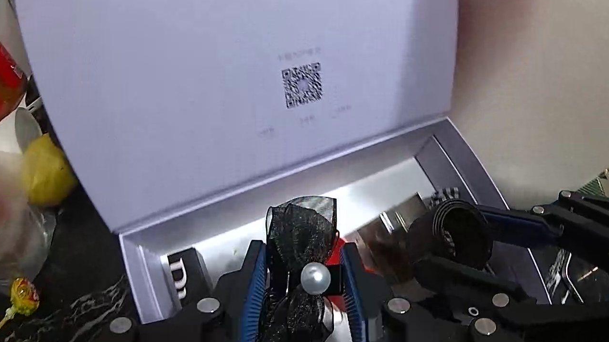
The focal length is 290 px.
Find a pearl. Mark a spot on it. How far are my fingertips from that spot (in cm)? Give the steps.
Where the fingertips would meet: at (299, 250), depth ≈ 13.1 cm
Pearl: at (315, 276), depth ≈ 9.4 cm
Forward = object depth - fingertip depth = 9.4 - 13.1 = -3.7 cm
Right of the fingertips ≈ 0.6 cm
Down from the fingertips ≈ 0.0 cm
Total distance = sqrt(forward^2 + right^2 + down^2) = sqrt((-3.7)^2 + 0.6^2 + 0.0^2) = 3.7 cm
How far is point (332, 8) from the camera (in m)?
0.115
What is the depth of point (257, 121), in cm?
13.1
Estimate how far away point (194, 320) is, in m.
0.071
